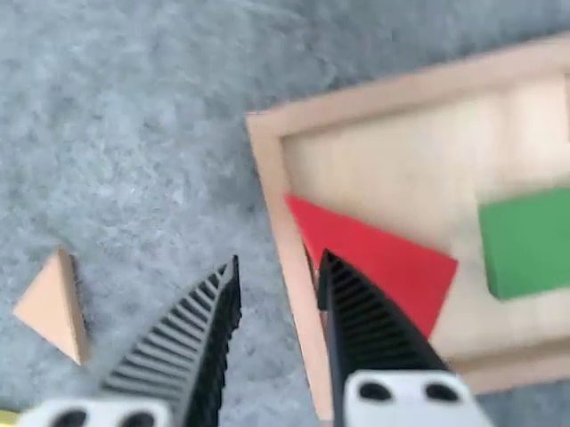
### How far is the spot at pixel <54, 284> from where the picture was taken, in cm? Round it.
Approximately 14 cm.

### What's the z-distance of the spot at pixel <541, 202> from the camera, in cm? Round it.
Approximately 13 cm.

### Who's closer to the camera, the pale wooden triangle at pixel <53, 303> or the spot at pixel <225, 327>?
The spot at pixel <225, 327>.

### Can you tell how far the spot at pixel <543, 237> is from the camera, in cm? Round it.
Approximately 13 cm.

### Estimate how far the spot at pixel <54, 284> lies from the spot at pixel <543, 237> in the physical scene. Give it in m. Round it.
Approximately 0.16 m.

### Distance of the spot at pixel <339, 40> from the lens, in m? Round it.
Approximately 0.12 m.

